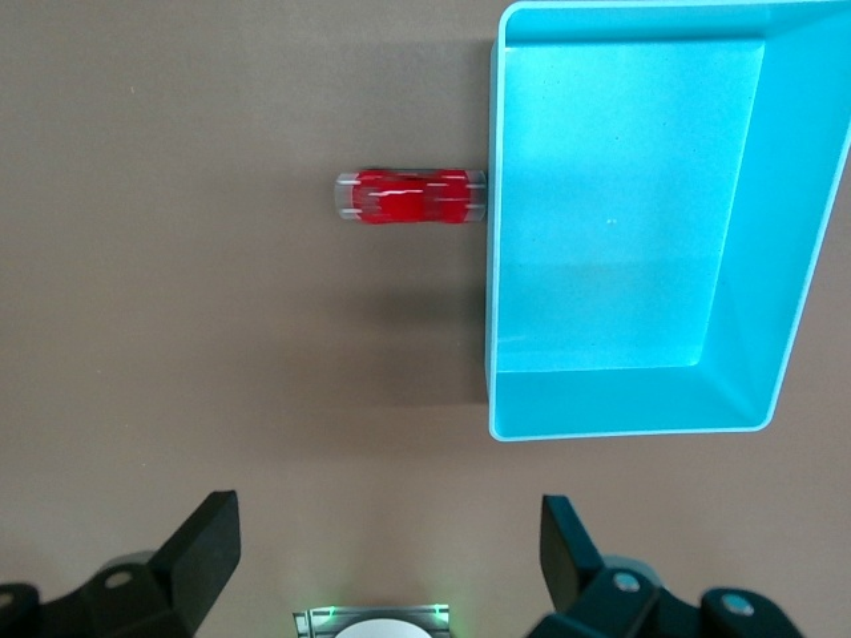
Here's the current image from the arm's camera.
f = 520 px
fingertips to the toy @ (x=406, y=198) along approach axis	27 centimeters
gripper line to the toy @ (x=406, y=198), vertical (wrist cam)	up by 13 centimeters
